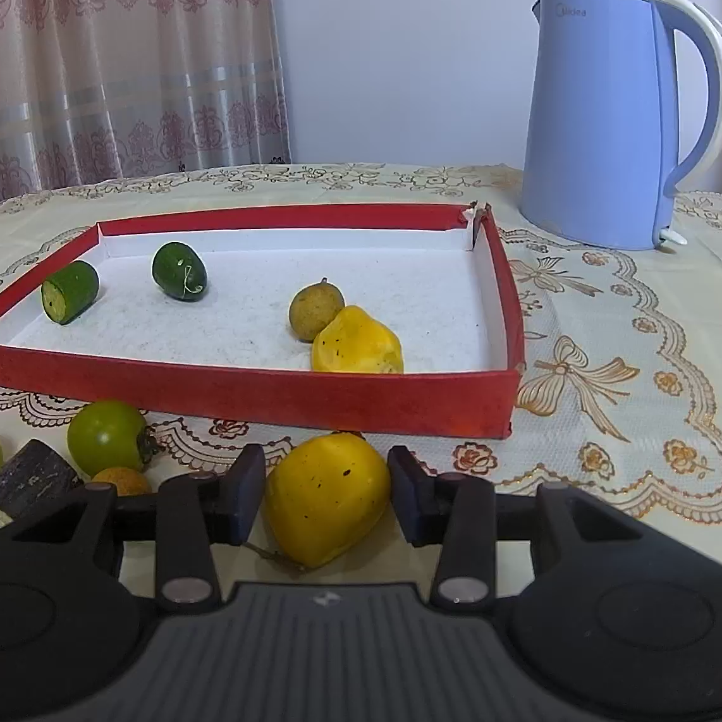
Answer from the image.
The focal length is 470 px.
Sweeping your gaze from the left side of the picture, which of the yellow fruit near <327, 494> or the blue kettle would you notice later?
Answer:
the blue kettle
Suppose you trimmed away the right half of the picture. Would most of the blue kettle remain?
Answer:
no
